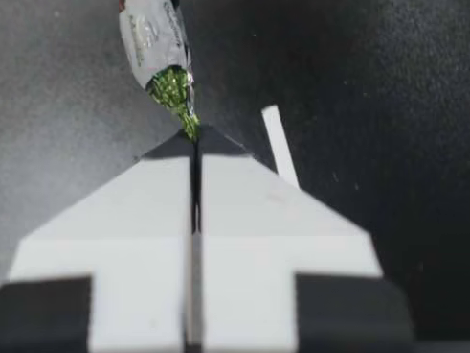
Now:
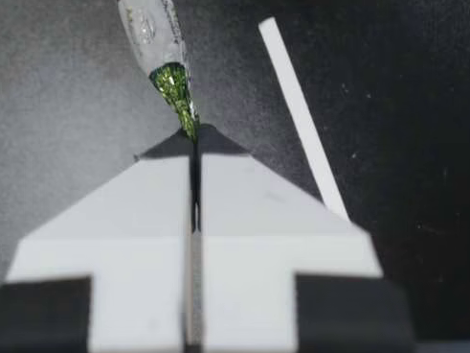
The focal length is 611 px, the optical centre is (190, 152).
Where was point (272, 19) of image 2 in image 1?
[274, 107]
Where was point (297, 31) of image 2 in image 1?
[297, 120]
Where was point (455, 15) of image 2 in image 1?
[440, 125]
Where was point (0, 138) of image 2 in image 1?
[2, 185]
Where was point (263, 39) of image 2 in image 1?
[265, 124]
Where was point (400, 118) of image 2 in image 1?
[384, 211]
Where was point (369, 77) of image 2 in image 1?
[358, 170]
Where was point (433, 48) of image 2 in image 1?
[418, 151]
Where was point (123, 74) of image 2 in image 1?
[129, 139]
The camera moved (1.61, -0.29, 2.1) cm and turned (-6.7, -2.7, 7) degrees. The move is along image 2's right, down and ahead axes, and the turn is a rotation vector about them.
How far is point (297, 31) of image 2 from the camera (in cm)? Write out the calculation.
Same point in image 1: (297, 120)
Lens distortion: small
Corrected for the turn = (297, 120) rotated by (6.7, 2.7, -7) degrees = (319, 32)
Shift in x = 319 - 297 = 22 px
Pixels from centre = 319 - 190 = 129 px
Depth = (focal length * move right - pixels from centre * move ahead) / shift = (611 * 1.61 - 129 * 2.1) / 22 = (983.71 - 270.9) / 22 = 712.81 / 22 = 32.4 cm
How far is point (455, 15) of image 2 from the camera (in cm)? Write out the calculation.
Same point in image 1: (440, 125)
Lens distortion: small
Corrected for the turn = (440, 125) rotated by (6.7, 2.7, -7) degrees = (469, 18)
Shift in x = 469 - 455 = 14 px
Pixels from centre = 469 - 190 = 279 px
Depth = (focal length * move right - pixels from centre * move ahead) / shift = (611 * 1.61 - 279 * 2.1) / 14 = (983.71 - 585.9) / 14 = 397.81 / 14 = 28.4 cm
